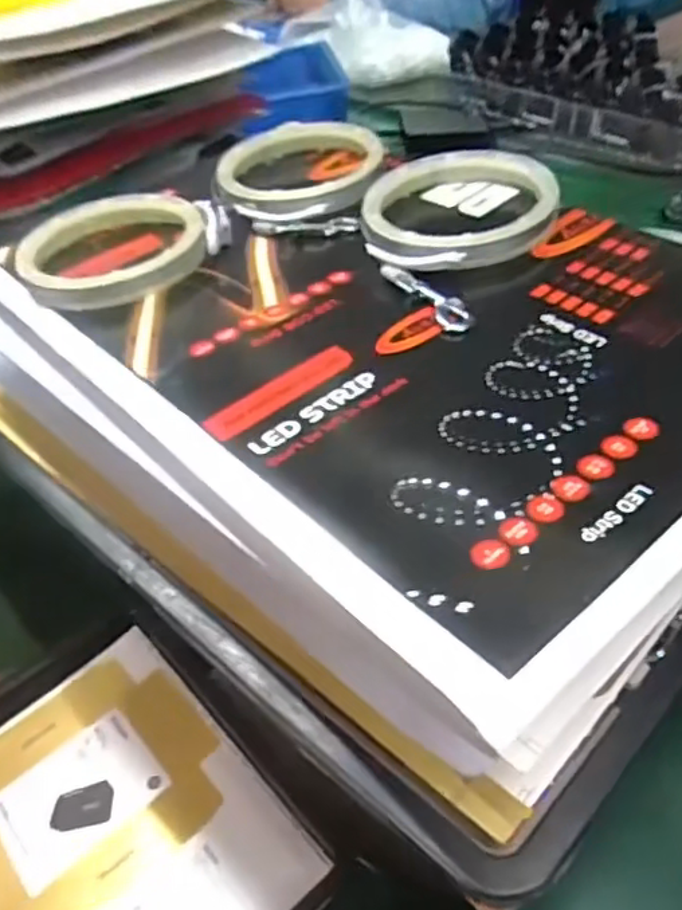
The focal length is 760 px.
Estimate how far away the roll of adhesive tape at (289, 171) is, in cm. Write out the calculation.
Edge pixels: (214, 170), (383, 164)
Actual size ≈ 12.4 cm
Size in pixels = √((383 - 214)² + (170 - 164)²) = 169 px
Distance from the camera = focal length × actual size / size in pixels = 760 × 12.4 / 169 = 55.8 cm
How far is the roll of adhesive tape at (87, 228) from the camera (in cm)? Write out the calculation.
Edge pixels: (14, 273), (208, 222)
Actual size ≈ 13.7 cm
Size in pixels = √((208 - 14)² + (273 - 222)²) = 201 px
Distance from the camera = focal length × actual size / size in pixels = 760 × 13.7 / 201 = 51.8 cm
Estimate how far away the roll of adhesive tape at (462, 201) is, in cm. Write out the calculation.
Edge pixels: (359, 215), (559, 205)
Actual size ≈ 13.0 cm
Size in pixels = √((559 - 359)² + (215 - 205)²) = 200 px
Distance from the camera = focal length × actual size / size in pixels = 760 × 13.0 / 200 = 49.4 cm
